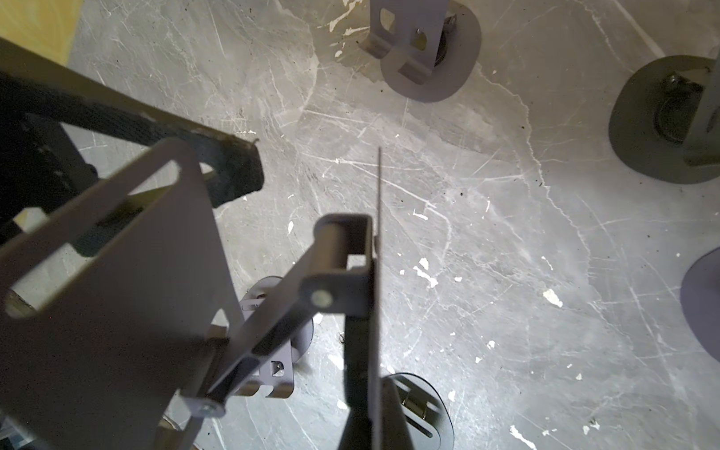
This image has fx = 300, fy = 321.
Compute the norm of the vector from the spot at (385, 179) to the spot at (250, 257).
A: 16.0 centimetres B: 77.0 centimetres C: 35.2 centimetres D: 168.7 centimetres
A
how far is it the spot at (598, 399) to the spot at (61, 17)
A: 154.8 centimetres B: 334.0 centimetres C: 71.8 centimetres
C
Which of the spot at (250, 257) and the spot at (491, 23) is at the greater distance from the camera?
A: the spot at (491, 23) B: the spot at (250, 257)
B
If I'm looking through this camera, how far away is the spot at (418, 371)?
A: 57.1 centimetres B: 26.2 centimetres
B
